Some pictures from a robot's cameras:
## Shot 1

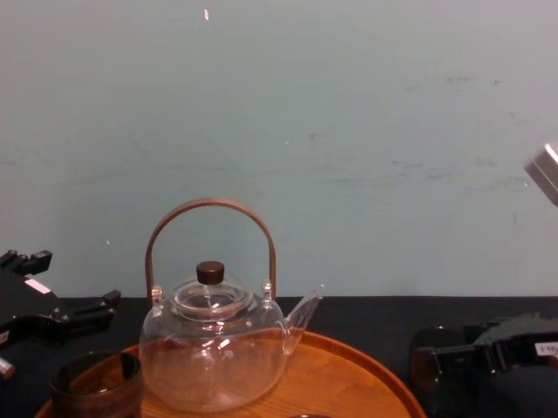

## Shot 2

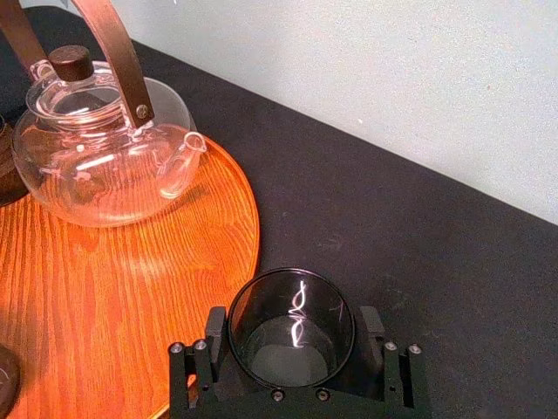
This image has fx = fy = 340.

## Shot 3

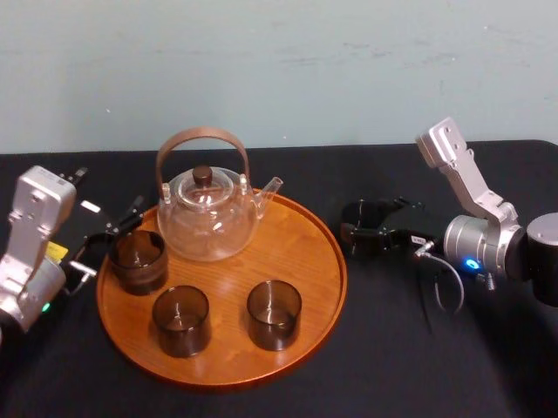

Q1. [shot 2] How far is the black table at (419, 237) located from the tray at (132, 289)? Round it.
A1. 23 cm

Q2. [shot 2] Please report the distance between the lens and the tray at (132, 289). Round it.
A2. 25 cm

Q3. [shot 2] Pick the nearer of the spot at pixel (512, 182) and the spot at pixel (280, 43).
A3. the spot at pixel (512, 182)

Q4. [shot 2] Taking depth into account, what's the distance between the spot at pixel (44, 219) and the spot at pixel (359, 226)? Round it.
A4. 27 cm

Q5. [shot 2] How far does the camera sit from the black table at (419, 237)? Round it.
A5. 28 cm

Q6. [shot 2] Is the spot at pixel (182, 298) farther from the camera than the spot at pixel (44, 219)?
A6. no

